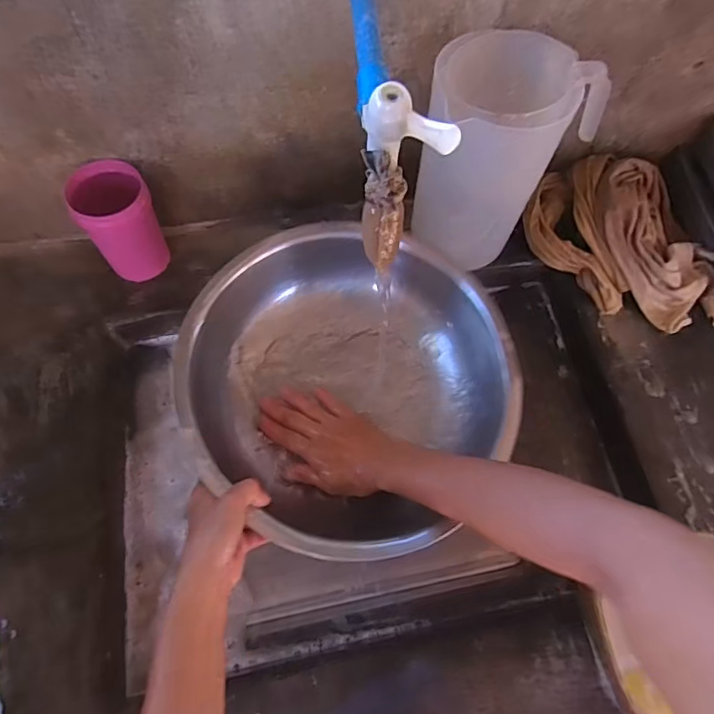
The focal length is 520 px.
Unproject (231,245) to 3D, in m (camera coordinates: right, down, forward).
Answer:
(-0.175, -0.156, 0.718)

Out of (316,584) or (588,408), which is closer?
(316,584)

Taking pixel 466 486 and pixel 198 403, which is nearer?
pixel 466 486

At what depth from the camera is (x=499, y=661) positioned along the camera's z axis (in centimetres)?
54.3

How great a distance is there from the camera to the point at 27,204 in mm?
653

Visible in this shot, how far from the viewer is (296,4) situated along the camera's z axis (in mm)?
483

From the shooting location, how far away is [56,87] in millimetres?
512

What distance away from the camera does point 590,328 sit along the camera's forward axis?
2.295 ft

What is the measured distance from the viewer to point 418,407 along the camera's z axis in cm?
58.4

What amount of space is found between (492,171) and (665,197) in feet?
1.057

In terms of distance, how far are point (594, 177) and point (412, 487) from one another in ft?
1.702

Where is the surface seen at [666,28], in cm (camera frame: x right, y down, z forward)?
(35.5, -37.7, 57.9)

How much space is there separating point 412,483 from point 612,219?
468 millimetres

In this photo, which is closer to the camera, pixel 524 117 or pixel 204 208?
pixel 524 117

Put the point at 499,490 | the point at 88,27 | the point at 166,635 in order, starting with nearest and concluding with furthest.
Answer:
the point at 166,635 < the point at 499,490 < the point at 88,27

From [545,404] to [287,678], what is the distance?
45.3cm

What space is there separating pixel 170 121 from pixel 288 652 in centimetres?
61.1

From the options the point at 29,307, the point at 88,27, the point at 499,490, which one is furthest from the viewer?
the point at 29,307

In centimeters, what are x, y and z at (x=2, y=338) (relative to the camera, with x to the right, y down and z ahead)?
(-44.8, -2.5, 65.1)

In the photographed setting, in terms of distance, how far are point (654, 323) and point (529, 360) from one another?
16.6 cm

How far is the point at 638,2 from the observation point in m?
0.541

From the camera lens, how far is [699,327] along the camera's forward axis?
70.1 centimetres

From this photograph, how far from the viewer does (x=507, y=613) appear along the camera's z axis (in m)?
0.560
